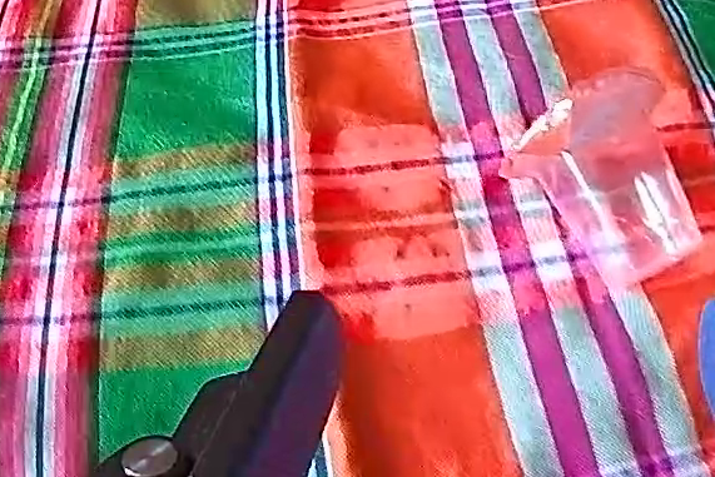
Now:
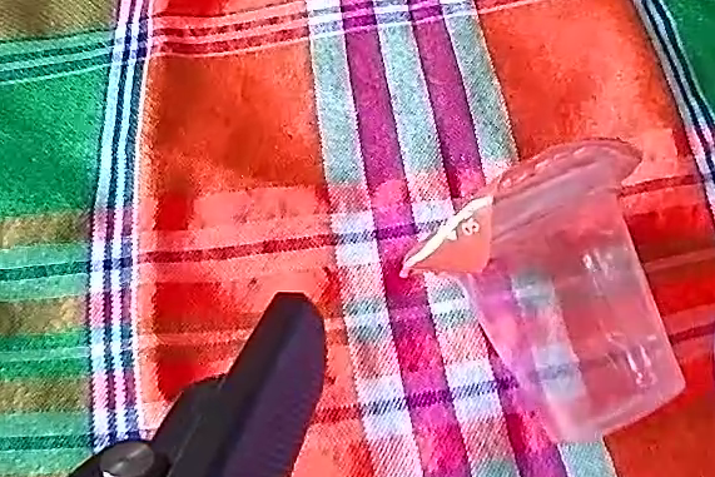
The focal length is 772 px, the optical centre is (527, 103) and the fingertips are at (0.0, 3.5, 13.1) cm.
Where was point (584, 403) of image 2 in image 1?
[632, 271]
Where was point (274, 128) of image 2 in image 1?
[392, 86]
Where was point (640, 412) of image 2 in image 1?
[674, 279]
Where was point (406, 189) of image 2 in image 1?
[495, 127]
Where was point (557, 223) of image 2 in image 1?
[607, 148]
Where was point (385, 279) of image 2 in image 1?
[483, 187]
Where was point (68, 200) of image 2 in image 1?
[235, 136]
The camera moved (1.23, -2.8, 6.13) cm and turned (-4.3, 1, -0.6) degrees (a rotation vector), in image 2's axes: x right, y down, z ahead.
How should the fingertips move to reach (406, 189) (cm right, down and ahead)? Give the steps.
Same point in image 1: (495, 127)
Lens distortion: small
Without the rotation = (495, 127) rotated by (4.3, -1, 0.6) degrees = (482, 69)
Shift in y = 69 - 189 = -120 px
Pixels from centre = 69 - 103 = -34 px
Depth = (focal length × move down - pixels from centre × move ahead) / shift = (772 × (-2.8) - (-34) × 6.13) / (-120) = (-2161.6 - (-208.42)) / (-120) = -1953.18 / (-120) = 16.3 cm
Right of the camera = (x - centre x) × depth / focal length = (406 - 527) × 16.3 / 772 = -2.6 cm
Down from the camera = (y - centre y) × depth / focal length = (189 - 103) × 16.3 / 772 = 1.8 cm
From the fingertips = (right, down, depth) - fingertips = (-2.6, 1.8, 16.3) - (0.0, 3.5, 13.1) = (-2.6, -1.7, 3.2) cm
Between the fingers? no
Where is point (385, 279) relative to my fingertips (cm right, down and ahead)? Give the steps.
Same point in image 1: (483, 187)
Lens distortion: small
Without the rotation = (483, 187) rotated by (4.3, -1, 0.6) degrees = (469, 128)
Shift in y = 128 - 279 = -151 px
Pixels from centre = 128 - 103 = 25 px
Depth = (focal length × move down - pixels from centre × move ahead) / shift = (772 × (-2.8) - 25 × 6.13) / (-151) = (-2161.6 - 153.25) / (-151) = -2314.85 / (-151) = 15.3 cm
Right of the camera = (x - centre x) × depth / focal length = (385 - 527) × 15.3 / 772 = -2.8 cm
Down from the camera = (y - centre y) × depth / focal length = (279 - 103) × 15.3 / 772 = 3.5 cm
From the fingertips = (right, down, depth) - fingertips = (-2.8, 3.5, 15.3) - (0.0, 3.5, 13.1) = (-2.8, 0.0, 2.2) cm
Between the fingers? no
